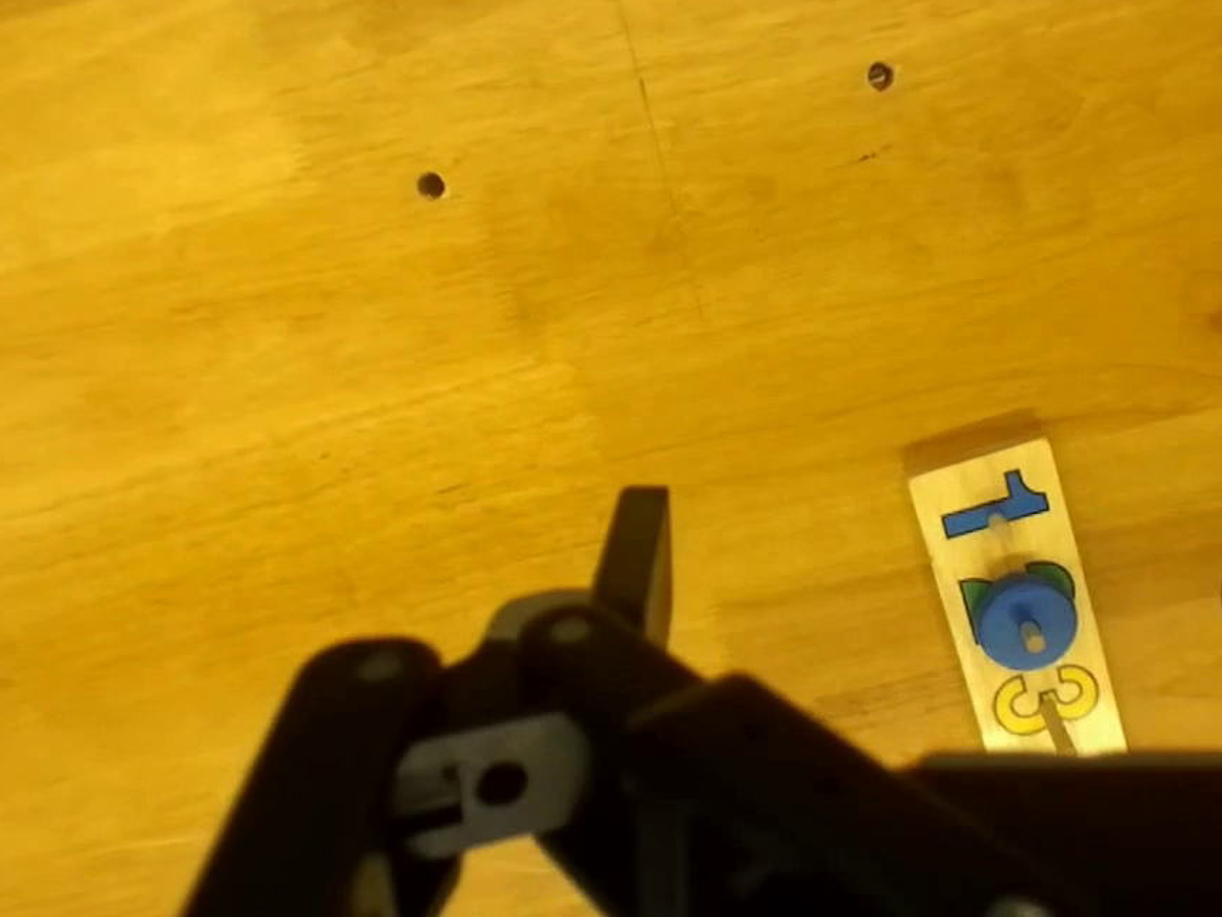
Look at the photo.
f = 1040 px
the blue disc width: 0.04 m.
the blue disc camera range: 0.39 m.
